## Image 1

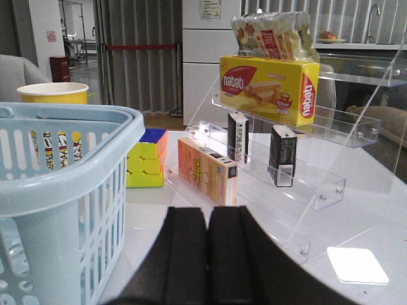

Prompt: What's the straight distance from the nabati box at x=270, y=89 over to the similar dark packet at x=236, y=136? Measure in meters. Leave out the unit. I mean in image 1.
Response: 0.089

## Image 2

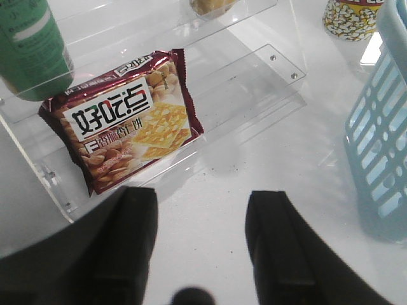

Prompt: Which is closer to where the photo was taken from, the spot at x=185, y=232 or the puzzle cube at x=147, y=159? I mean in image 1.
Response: spot at x=185, y=232

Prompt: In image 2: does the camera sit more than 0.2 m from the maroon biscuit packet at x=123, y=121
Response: Yep.

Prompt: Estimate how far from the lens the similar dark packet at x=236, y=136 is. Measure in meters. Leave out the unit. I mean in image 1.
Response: 0.489

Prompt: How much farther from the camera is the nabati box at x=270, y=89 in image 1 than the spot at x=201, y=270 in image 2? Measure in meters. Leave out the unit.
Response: 0.165

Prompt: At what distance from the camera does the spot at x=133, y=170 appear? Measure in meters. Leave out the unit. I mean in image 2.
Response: 0.348

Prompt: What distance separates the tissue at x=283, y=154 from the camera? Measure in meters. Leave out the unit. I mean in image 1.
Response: 0.412

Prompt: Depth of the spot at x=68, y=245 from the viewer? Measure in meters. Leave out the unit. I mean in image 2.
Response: 0.076

